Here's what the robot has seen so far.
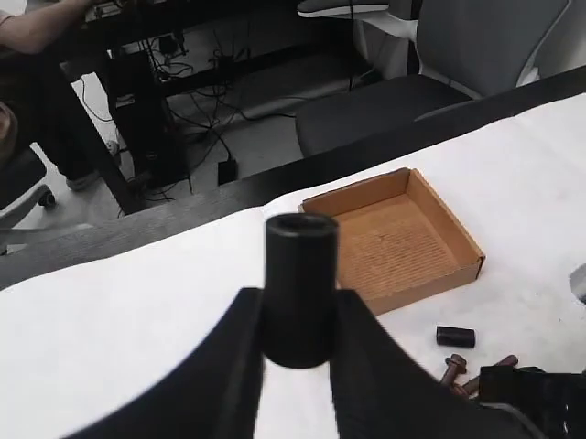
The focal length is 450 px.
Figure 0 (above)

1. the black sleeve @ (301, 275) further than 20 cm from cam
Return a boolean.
false
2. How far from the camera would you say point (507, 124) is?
65.9 cm
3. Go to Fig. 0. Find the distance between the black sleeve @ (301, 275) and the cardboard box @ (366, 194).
47.9 cm
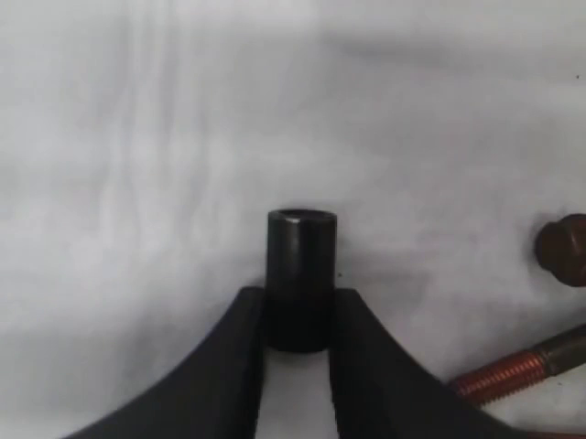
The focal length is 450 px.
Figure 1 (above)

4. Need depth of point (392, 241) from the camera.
13.0 cm
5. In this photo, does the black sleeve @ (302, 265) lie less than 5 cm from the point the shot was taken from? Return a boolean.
false
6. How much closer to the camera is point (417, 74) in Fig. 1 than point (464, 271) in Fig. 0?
33.4 cm
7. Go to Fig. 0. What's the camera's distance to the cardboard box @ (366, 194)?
56.9 cm
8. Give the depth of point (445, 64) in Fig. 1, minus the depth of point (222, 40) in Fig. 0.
-231.7 cm
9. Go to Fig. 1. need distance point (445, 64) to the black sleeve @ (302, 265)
6.9 cm
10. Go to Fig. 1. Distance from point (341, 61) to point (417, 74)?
2.2 cm
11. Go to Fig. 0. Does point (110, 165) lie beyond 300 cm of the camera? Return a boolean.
false
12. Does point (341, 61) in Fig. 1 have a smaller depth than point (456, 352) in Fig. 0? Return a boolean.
true
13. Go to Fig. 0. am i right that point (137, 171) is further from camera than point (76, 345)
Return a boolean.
true
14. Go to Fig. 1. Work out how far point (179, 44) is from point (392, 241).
7.9 cm
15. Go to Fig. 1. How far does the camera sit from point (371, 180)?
12.7 cm
